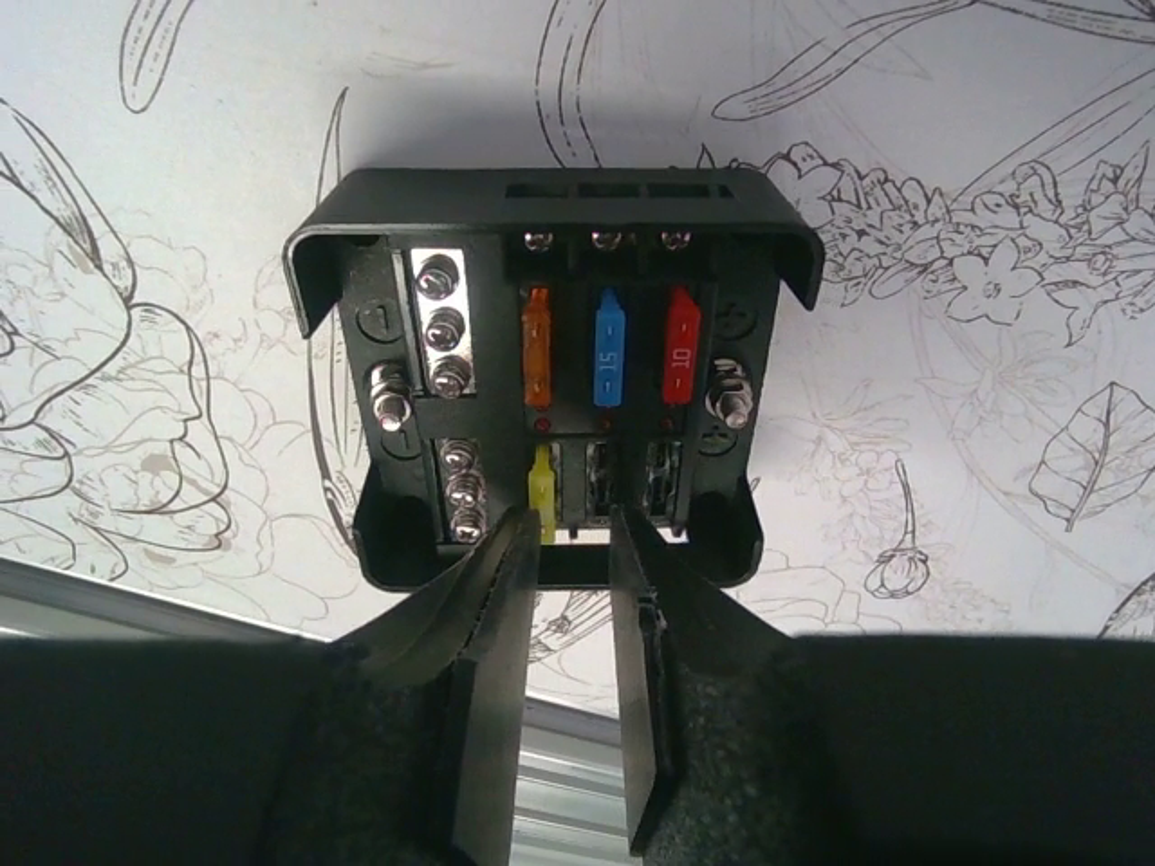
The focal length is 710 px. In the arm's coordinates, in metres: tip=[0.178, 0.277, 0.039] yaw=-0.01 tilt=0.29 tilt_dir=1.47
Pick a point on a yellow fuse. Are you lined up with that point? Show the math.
Yellow fuse: pixel (544, 482)
Going straight down, the gripper lands at: (556, 508)
Error right in the image ≈ -0.002 m
Error up in the image ≈ 0.009 m
Image right, in the arm's axes = (cos(yaw), sin(yaw)) = (cos(-0.01), sin(-0.01)) = (1.000, -0.010)
Image up, in the arm's axes = (-sin(yaw), cos(yaw)) = (0.010, 1.000)
Move = error right · image right + error up · image up = -0.002 · (1.000, -0.010) + 0.009 · (0.010, 1.000) = (-0.002, 0.009) m
New position = tip + move = (0.178, 0.277) + (-0.002, 0.009) = (0.176, 0.286) m
Distance to move = √((-0.002)² + 0.009²) = 0.009 m
Lined up (within 0.02 m)? 0.009 < 0.02, so yes
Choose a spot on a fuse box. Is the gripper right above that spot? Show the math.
Fuse box: pixel (560, 359)
Going straight down, the gripper lands at: (556, 508)
Error right in the image ≈ 0.002 m
Error up in the image ≈ 0.035 m
Image right, in the arm's axes = (cos(yaw), sin(yaw)) = (cos(-0.01), sin(-0.01)) = (1.000, -0.010)
Image up, in the arm's axes = (-sin(yaw), cos(yaw)) = (0.010, 1.000)
Move = error right · image right + error up · image up = 0.002 · (1.000, -0.010) + 0.035 · (0.010, 1.000) = (0.002, 0.035) m
New position = tip + move = (0.178, 0.277) + (0.002, 0.035) = (0.180, 0.312) m
Distance to move = √(0.002² + 0.035²) = 0.035 m
Lined up (within 0.02 m)? 0.035 ≥ 0.02, so no
